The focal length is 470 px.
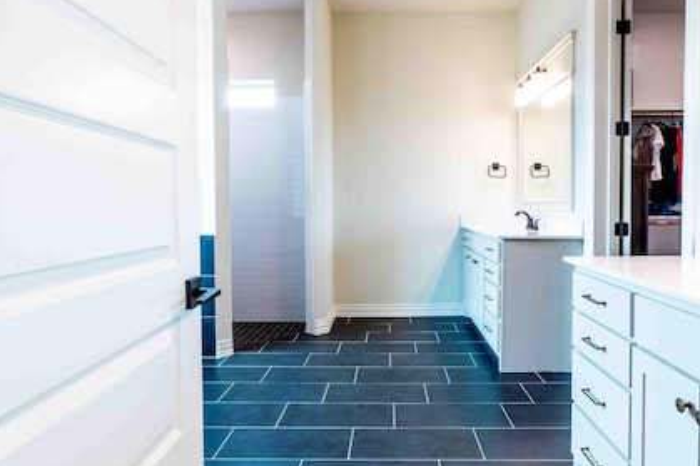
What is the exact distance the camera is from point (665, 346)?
45.7 inches

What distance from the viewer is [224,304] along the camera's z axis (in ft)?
11.4

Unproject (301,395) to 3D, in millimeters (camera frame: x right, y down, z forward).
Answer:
(-258, 907, 2726)

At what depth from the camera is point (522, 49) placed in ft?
12.9

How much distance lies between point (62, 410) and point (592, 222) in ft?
8.07

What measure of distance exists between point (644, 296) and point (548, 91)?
2.47 metres

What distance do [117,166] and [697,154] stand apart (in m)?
1.79

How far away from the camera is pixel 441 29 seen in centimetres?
416

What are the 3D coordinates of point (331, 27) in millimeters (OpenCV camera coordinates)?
(-151, -1875, 4240)

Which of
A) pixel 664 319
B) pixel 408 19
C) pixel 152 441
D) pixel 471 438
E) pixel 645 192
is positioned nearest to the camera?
pixel 152 441

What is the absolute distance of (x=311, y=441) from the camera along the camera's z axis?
7.24ft

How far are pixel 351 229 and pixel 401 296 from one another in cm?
77

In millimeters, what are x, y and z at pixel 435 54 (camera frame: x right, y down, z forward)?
(791, -1638, 4177)

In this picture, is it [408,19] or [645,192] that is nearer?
[645,192]

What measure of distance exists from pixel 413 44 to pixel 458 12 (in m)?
0.50

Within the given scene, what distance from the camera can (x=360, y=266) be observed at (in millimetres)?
4377

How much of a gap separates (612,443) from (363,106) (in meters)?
3.43

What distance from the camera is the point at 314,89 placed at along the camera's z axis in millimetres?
3725

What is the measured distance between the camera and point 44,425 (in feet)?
2.00

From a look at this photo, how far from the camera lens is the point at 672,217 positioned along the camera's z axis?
329 centimetres

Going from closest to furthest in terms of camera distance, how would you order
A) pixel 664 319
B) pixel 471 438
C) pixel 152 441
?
pixel 152 441 < pixel 664 319 < pixel 471 438

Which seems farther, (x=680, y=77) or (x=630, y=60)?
(x=680, y=77)

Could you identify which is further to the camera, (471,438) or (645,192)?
(645,192)
